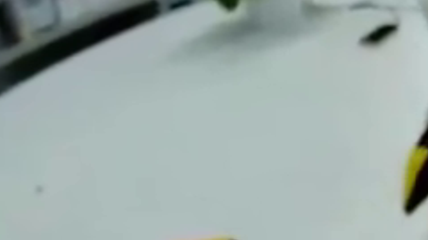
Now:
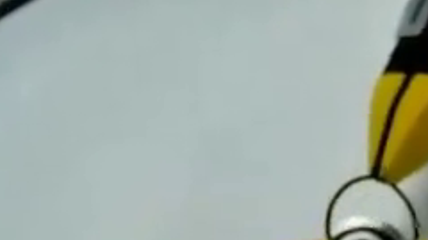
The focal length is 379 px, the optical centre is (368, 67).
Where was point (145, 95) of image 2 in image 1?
[193, 172]
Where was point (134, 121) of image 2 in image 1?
[186, 195]
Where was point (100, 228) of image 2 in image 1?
out of view
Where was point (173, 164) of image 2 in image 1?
[224, 232]
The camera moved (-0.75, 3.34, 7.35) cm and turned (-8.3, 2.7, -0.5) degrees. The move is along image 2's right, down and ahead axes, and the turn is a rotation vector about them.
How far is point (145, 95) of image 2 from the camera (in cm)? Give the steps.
In image 1: (193, 172)
Lens distortion: too large to triangulate
Depth ≈ 29.7 cm
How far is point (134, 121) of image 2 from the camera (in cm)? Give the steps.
In image 1: (186, 195)
Lens distortion: too large to triangulate
Depth ≈ 26.3 cm
